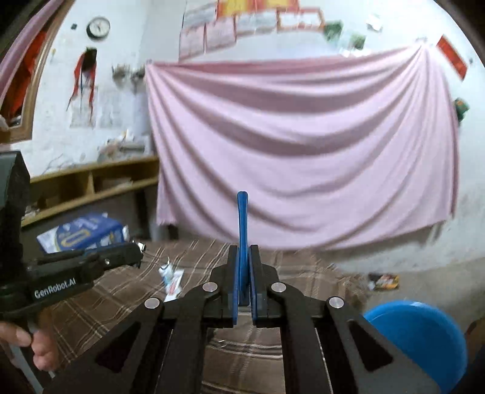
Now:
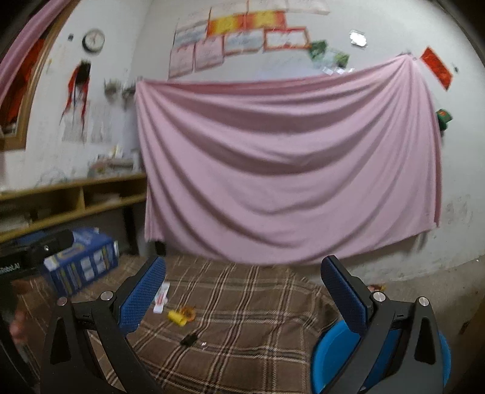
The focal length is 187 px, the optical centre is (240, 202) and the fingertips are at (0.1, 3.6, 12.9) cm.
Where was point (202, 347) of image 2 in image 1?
[219, 345]
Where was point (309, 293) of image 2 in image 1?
[335, 282]
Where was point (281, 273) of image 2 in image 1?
[305, 259]
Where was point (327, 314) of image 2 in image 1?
[354, 305]
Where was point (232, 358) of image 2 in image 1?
[255, 358]
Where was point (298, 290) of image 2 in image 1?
[323, 279]
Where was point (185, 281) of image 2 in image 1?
[200, 268]
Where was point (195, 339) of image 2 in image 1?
[212, 336]
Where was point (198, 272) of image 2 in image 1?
[214, 258]
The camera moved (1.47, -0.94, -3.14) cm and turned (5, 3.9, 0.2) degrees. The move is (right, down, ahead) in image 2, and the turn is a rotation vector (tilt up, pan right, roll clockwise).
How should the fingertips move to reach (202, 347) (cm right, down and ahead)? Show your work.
In image 1: (219, 345)
Lens distortion: too large to triangulate
Depth ≈ 17.5 cm
Right of the camera ≈ -4.7 cm
Down from the camera ≈ 17.8 cm
From the fingertips = (right, down, depth) - fingertips = (-4.7, 17.8, 17.5) - (0.1, 3.6, 12.9) = (-4.8, 14.2, 4.6) cm
Is that point where the fingertips would close? no
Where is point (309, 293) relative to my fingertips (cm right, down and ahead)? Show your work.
In image 1: (335, 282)
Lens distortion: too large to triangulate
Depth ≈ 25.3 cm
Right of the camera ≈ 10.7 cm
Down from the camera ≈ 14.2 cm
From the fingertips = (right, down, depth) - fingertips = (10.7, 14.2, 25.3) - (0.1, 3.6, 12.9) = (10.6, 10.6, 12.4) cm
Is that point where the fingertips would close? no
